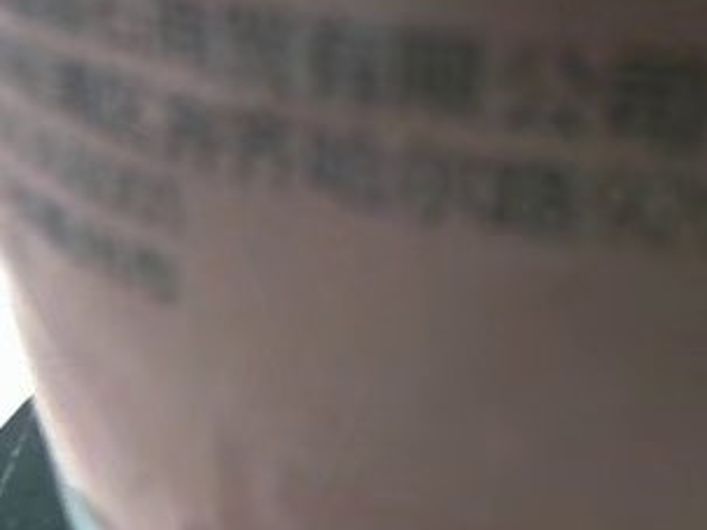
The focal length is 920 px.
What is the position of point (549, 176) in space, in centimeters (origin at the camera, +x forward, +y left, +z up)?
(4.9, -1.1, 0.5)

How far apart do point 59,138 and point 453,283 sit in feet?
0.089

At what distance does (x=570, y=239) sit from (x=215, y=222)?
0.021 metres

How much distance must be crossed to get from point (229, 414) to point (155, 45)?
0.93 inches

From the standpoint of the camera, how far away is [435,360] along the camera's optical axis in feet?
0.180

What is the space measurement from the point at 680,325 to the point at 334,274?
0.020 meters

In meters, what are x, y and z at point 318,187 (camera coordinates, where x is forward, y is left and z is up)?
(0.053, 0.002, 0.004)

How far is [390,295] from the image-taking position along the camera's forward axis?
0.054m

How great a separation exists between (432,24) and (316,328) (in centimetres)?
2.0

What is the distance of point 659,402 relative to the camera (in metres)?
0.053

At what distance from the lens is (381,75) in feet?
0.160

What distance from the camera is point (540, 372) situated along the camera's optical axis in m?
0.053

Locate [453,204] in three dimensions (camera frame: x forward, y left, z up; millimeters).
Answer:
(51, -6, 3)

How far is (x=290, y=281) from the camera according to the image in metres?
0.055

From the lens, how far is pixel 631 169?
4.8 cm

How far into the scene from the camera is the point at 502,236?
0.051 metres

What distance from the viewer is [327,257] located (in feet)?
0.178
